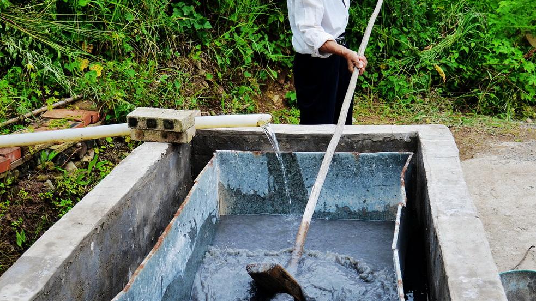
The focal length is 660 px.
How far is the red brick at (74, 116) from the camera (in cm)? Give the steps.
Edges: (41, 114), (99, 120)
True size ~ 31.3 cm
Size in pixels = sqrt((99 - 41)**2 + (120 - 114)**2) = 58 px
Depth = focal length * true size / size in pixels = 660 * 31.3 / 58 = 356.2 cm
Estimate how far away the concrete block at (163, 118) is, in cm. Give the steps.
Edges: (127, 117), (195, 121)
True size ~ 29.6 cm
Size in pixels = sqrt((195 - 127)**2 + (121 - 117)**2) = 68 px
Depth = focal length * true size / size in pixels = 660 * 29.6 / 68 = 287.3 cm
